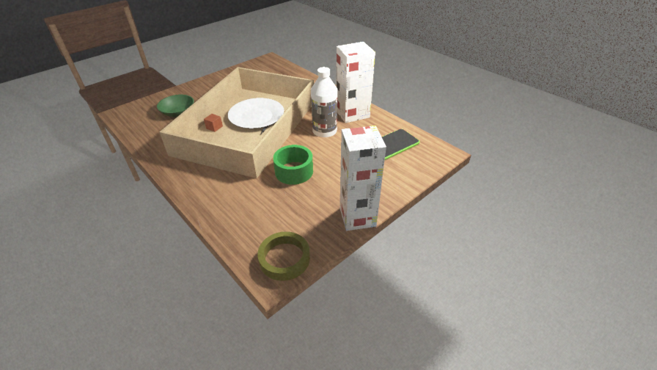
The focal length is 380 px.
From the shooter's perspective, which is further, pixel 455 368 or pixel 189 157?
pixel 455 368

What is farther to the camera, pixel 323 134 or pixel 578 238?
pixel 578 238

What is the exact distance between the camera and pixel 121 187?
2.235 meters

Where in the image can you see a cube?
(213,122)

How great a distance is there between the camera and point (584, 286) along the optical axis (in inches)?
68.04

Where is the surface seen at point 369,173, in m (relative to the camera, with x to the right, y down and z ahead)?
(0.075, -0.021, 0.697)

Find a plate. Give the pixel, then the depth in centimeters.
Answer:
[255, 112], 112.6 centimeters

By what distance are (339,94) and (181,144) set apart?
1.473 feet

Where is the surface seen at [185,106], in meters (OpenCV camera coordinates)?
(-0.439, -0.239, 1.157)

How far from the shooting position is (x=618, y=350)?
4.967 feet

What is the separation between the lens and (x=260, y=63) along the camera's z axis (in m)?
1.386

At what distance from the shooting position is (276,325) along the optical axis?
1599 mm

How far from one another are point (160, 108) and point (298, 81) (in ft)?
1.371

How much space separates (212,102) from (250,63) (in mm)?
352

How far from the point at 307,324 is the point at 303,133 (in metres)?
0.914

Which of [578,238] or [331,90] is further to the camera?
[578,238]

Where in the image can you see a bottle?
(324, 105)

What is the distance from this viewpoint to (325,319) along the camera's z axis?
161.7 centimetres

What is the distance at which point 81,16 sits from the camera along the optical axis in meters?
2.002

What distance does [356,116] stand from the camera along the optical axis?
109.4cm
